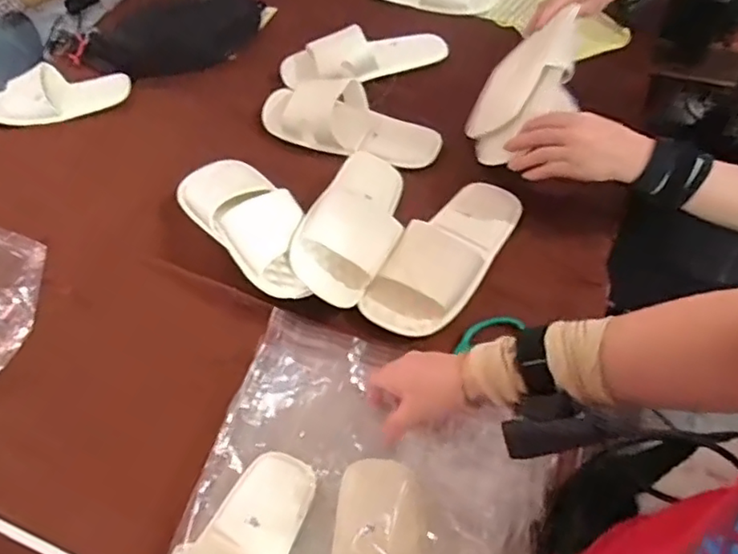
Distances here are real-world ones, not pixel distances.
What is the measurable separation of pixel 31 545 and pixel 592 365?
0.524m

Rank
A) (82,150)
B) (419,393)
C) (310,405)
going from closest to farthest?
(419,393) < (310,405) < (82,150)

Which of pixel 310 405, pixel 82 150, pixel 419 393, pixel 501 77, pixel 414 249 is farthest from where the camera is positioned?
pixel 82 150

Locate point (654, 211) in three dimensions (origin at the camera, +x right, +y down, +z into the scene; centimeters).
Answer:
(34.1, -7.9, 73.6)

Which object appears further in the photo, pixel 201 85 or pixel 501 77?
pixel 201 85

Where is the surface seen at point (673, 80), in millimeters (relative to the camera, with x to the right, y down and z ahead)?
(709, -462, 1431)

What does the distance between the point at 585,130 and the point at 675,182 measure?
12.0 centimetres

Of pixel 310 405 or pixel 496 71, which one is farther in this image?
pixel 496 71

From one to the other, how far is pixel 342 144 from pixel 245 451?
44.7 centimetres

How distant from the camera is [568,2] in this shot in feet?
3.001

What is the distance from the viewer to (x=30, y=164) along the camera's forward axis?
3.007 feet

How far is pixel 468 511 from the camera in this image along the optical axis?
0.535 metres

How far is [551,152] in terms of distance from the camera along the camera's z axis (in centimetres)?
71.4

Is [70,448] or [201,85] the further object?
[201,85]

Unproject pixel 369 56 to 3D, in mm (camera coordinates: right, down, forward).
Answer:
(-1, -347, 920)

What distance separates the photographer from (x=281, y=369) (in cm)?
61.5

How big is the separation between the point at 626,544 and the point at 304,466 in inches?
11.74

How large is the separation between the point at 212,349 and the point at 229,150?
33.6cm

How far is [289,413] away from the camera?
0.601 meters

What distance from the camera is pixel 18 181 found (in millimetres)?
911

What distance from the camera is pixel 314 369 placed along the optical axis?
0.619 m

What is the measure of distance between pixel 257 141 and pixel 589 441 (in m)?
0.633

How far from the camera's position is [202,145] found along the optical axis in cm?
89.5
